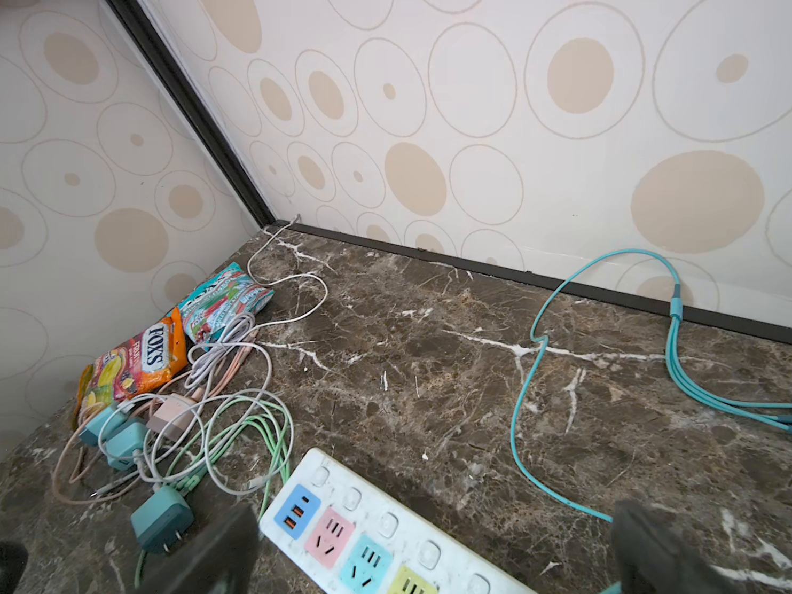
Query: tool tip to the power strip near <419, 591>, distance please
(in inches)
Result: 8.5 inches
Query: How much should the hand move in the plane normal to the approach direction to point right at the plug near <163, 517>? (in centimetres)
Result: Left 26.6 centimetres; down 23.6 centimetres
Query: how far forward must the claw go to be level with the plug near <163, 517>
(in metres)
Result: 0.173 metres
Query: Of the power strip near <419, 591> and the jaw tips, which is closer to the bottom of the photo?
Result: The power strip near <419, 591>
